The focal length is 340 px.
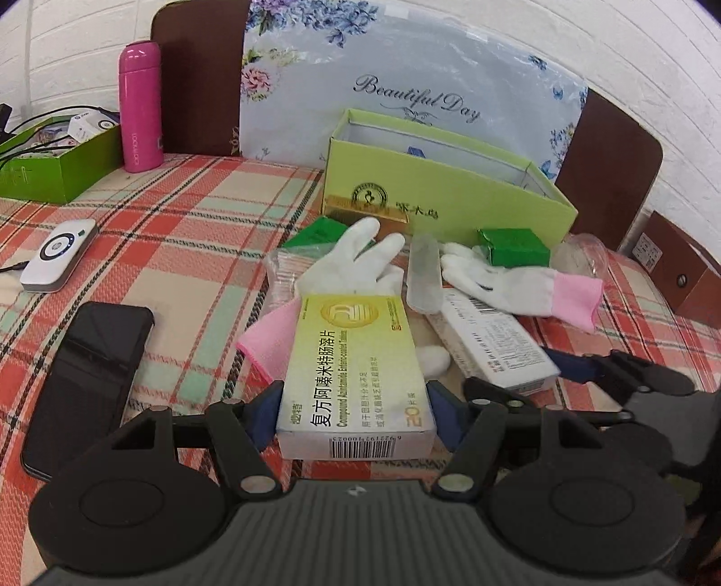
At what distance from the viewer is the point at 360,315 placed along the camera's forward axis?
0.555 feet

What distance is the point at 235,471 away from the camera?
0.209 feet

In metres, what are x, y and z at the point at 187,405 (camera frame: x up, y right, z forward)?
(-0.061, -0.103, 0.179)

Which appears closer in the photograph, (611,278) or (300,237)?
(300,237)

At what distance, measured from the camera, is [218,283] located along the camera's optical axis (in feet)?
0.835

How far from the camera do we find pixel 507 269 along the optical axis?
0.288 m

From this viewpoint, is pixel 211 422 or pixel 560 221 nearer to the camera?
pixel 211 422

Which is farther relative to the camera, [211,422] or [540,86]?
[540,86]

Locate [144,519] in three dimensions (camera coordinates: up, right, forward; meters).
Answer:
(-0.040, -0.040, 0.044)

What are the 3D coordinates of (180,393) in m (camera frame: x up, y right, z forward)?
(-0.055, -0.110, 0.184)

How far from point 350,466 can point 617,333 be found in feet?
1.183

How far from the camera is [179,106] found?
38.8cm

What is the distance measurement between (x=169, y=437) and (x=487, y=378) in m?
0.170

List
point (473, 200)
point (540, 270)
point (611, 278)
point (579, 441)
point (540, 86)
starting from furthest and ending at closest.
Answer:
point (611, 278), point (540, 86), point (473, 200), point (540, 270), point (579, 441)

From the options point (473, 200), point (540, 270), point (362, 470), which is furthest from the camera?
point (473, 200)

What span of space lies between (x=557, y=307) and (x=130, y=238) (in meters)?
0.397

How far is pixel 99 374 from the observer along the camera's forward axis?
16.6 cm

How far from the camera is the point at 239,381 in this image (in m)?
0.200

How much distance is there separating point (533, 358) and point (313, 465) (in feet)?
0.509

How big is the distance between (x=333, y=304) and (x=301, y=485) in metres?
0.124

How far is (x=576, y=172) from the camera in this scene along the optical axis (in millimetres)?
413

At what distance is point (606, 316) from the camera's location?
33.7 centimetres

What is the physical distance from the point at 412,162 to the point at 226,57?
0.311m
